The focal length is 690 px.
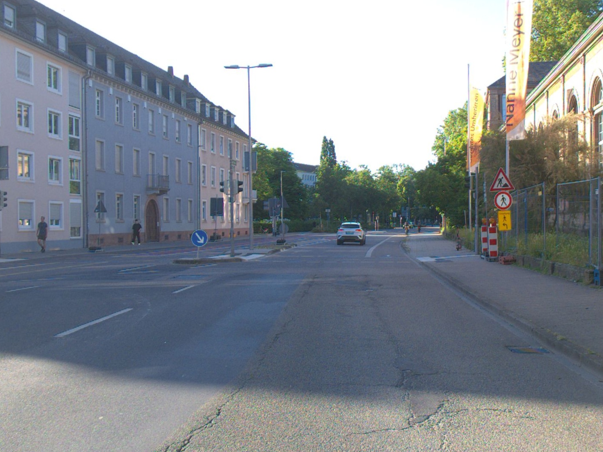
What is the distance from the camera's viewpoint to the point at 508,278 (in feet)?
53.8

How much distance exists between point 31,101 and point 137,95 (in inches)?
565

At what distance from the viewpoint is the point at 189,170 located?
65.9 m

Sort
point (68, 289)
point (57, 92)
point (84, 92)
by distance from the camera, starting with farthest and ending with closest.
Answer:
point (84, 92), point (57, 92), point (68, 289)

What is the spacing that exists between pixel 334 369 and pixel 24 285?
1244cm

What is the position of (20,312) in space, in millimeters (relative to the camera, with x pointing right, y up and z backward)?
(-4828, -1418, -12171)

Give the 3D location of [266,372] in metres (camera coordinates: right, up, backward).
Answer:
(-0.36, -1.44, -7.15)

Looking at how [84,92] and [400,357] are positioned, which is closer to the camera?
[400,357]

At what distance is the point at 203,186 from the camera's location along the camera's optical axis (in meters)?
69.1

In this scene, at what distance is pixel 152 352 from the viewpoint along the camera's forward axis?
8153 mm

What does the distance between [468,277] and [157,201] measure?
144ft

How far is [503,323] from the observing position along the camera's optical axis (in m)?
10.7

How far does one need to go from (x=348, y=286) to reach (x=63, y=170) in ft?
104

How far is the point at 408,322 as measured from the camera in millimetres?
10628

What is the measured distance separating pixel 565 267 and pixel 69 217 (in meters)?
35.0

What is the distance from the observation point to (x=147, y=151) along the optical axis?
185 feet

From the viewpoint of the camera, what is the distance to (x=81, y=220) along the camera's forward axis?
46099 millimetres

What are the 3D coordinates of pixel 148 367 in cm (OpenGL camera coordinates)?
(-160, -142, -736)

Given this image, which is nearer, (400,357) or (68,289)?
(400,357)

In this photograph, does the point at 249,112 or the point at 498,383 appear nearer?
the point at 498,383

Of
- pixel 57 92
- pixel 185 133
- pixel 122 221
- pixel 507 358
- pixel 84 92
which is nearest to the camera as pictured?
pixel 507 358

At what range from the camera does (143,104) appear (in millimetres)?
55477

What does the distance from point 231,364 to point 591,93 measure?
31213mm
